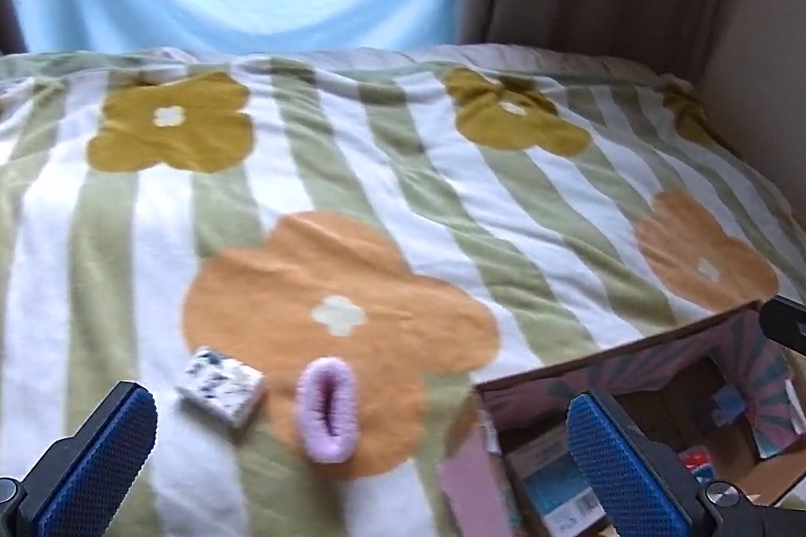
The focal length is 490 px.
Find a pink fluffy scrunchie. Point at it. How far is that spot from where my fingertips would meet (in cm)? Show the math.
Where the fingertips would meet: pixel (362, 376), depth ≈ 13.1 cm
Pink fluffy scrunchie: pixel (325, 389), depth ≈ 34.9 cm
Ahead = object depth - fingertip depth = 34.9 - 13.1 = 21.8 cm
Right of the fingertips ≈ -2.8 cm
Down from the fingertips ≈ 6.8 cm
Straight-line distance = √(ahead² + right² + down²) = √(21.8² + (-2.8)² + 6.8²) = 23.0 cm
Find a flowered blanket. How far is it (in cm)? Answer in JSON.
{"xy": [46, 227], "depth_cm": 44.7}
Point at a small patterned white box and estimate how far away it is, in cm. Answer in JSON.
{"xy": [219, 386], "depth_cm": 36.5}
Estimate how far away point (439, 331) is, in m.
0.441
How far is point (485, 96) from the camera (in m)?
0.803
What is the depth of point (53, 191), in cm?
48.9
